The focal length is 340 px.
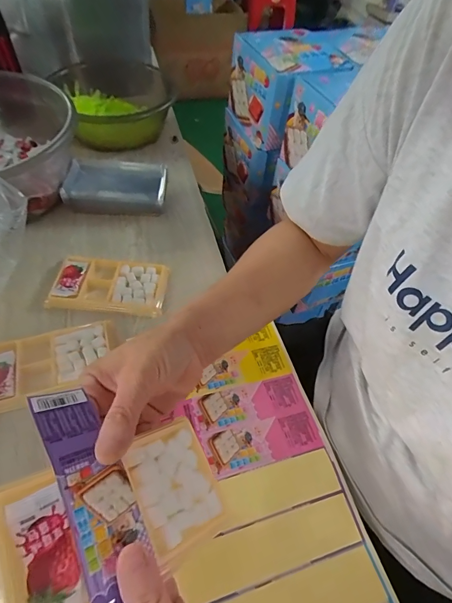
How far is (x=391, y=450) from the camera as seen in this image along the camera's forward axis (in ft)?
0.964

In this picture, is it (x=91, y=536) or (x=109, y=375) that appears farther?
(x=109, y=375)

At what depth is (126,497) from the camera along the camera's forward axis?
0.199 m

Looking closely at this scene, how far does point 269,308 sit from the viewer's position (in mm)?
341

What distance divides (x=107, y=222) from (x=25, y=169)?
0.396ft

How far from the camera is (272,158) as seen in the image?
2.206ft

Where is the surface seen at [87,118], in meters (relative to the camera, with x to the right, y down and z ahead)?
(-0.212, -0.280, 0.527)

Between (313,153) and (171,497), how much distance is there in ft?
1.011

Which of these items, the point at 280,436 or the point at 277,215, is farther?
the point at 277,215

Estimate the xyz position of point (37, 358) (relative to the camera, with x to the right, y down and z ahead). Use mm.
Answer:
(-198, 60, 362)

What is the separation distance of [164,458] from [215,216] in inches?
61.17

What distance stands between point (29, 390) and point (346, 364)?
33.1 cm

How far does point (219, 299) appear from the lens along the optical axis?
30.0 cm

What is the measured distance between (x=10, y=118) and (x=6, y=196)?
13.78 inches

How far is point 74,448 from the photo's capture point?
203 millimetres

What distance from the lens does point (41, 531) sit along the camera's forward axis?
170 mm

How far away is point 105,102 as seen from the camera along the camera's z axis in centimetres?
67.4

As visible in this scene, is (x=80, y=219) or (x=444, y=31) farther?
(x=80, y=219)

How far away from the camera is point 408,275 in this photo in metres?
0.222

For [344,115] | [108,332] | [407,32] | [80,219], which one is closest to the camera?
[407,32]

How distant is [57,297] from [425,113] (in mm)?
393

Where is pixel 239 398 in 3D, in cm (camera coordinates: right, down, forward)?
(1.4, 10.1, 35.9)

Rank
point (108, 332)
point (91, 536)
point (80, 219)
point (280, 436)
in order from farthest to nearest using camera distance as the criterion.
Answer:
point (80, 219) → point (108, 332) → point (280, 436) → point (91, 536)
